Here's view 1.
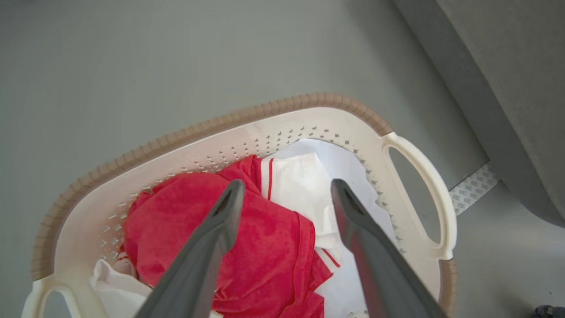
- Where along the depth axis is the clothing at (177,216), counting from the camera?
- 19.1 cm
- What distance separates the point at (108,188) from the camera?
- 17.9 cm
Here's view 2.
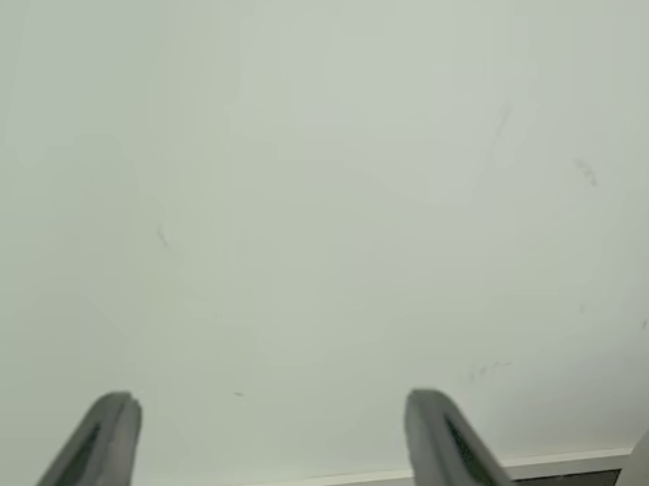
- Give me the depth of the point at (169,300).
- 64.1 cm
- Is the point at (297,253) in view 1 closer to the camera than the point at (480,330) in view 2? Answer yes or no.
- Yes
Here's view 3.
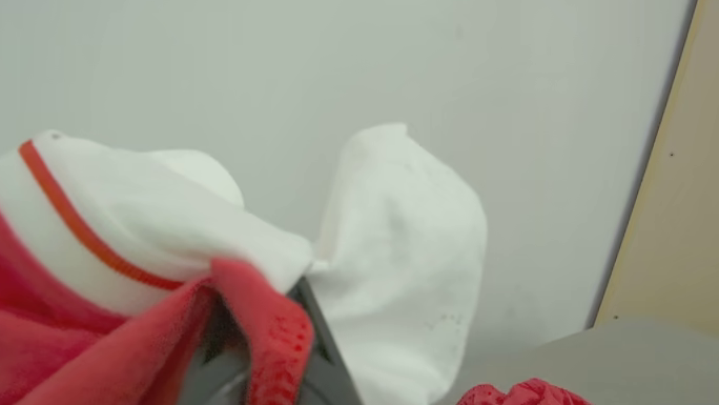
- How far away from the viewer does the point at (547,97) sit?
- 118.9 cm
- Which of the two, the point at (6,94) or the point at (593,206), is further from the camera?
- The point at (593,206)
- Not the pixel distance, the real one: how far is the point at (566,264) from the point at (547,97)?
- 51.7 cm
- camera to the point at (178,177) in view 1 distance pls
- 20.4 cm
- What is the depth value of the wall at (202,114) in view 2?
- 59.5 cm
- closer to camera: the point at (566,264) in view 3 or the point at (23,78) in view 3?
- The point at (23,78) in view 3
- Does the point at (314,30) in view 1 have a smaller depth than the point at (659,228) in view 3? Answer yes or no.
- Yes
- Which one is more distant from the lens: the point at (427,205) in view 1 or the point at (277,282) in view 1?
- The point at (427,205) in view 1
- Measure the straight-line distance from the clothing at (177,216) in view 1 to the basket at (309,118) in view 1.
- 15.3 cm
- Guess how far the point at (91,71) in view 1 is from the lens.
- 31.5 cm
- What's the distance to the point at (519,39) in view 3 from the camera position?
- 106.5 cm
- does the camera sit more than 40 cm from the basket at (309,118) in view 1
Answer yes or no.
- No
